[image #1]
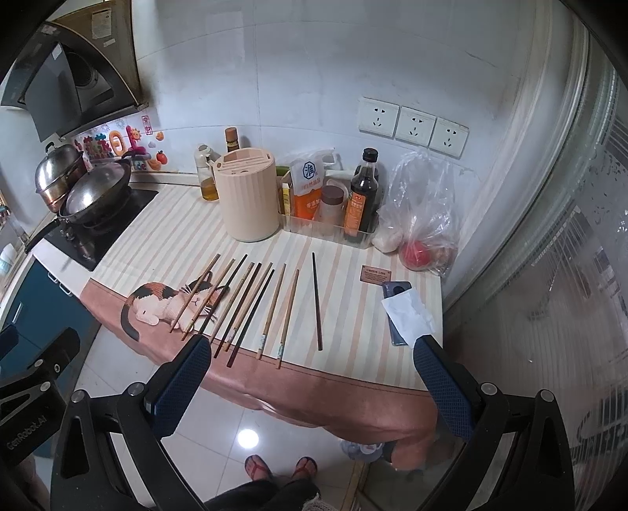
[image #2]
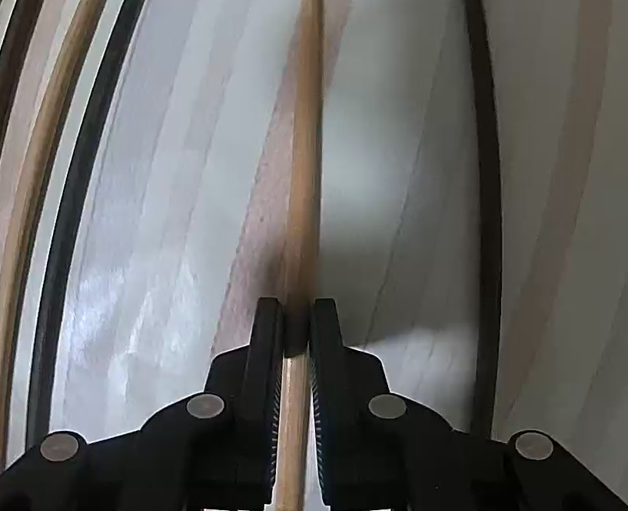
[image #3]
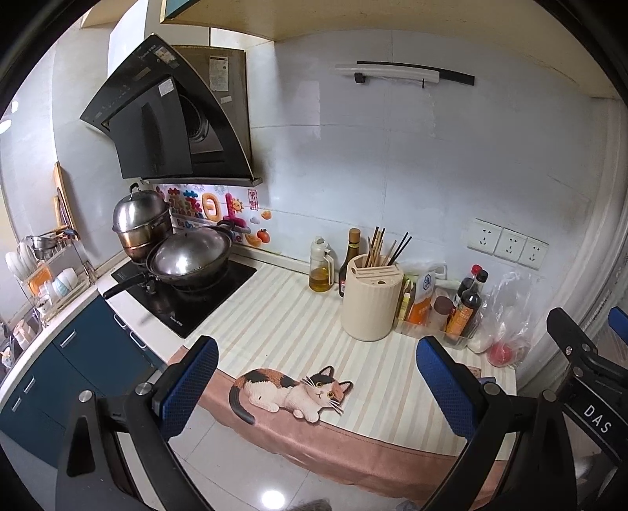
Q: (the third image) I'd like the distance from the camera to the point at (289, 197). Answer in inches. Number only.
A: 30.5
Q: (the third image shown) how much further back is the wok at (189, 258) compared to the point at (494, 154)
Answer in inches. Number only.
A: 11.4
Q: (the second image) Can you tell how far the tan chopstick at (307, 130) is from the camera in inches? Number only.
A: 4.5
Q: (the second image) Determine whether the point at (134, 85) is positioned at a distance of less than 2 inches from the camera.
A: No.
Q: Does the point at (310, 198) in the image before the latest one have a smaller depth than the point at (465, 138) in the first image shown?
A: Yes.
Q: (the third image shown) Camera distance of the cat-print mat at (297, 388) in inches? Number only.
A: 21.3
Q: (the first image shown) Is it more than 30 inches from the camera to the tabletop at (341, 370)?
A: No.
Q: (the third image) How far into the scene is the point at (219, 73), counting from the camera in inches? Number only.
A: 18.8
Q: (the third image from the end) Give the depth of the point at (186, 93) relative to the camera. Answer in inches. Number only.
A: 20.1
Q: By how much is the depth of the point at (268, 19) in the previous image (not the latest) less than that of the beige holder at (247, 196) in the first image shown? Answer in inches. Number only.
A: 16.0
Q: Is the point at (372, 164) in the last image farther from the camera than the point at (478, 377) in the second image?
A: Yes.
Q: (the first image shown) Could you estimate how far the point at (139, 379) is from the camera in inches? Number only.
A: 39.4
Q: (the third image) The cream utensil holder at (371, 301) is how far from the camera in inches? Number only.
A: 22.6
